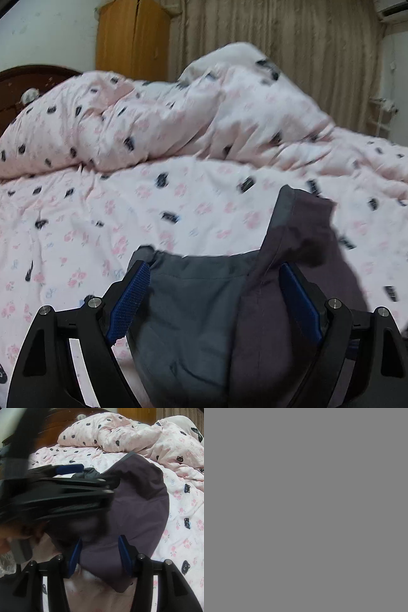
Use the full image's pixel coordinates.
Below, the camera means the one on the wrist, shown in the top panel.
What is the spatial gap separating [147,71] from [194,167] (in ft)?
5.162

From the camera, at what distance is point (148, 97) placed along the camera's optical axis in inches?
29.92

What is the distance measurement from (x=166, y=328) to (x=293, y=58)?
2.153m

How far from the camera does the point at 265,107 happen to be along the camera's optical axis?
0.323m

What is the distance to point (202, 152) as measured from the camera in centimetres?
40.7

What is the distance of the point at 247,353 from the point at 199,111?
1.289 feet

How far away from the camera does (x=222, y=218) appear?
0.914 feet

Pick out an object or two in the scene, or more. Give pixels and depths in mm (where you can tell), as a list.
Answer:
- crumpled pink duvet [180,119]: 354 mm
- pink bed sheet [70,235]: 247 mm
- wardrobe [133,38]

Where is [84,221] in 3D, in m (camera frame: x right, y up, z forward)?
(-0.195, -0.026, 0.271)

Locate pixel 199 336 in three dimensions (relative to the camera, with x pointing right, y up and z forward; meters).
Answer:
(-0.004, -0.074, 0.090)

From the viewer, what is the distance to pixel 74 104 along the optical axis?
1.262ft

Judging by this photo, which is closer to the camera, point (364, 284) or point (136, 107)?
point (364, 284)

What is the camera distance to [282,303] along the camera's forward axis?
88mm

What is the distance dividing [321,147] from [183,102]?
12.27 inches

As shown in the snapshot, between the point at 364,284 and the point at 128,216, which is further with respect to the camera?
the point at 128,216

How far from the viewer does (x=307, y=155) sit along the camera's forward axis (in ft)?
1.153

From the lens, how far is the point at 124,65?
3.795ft
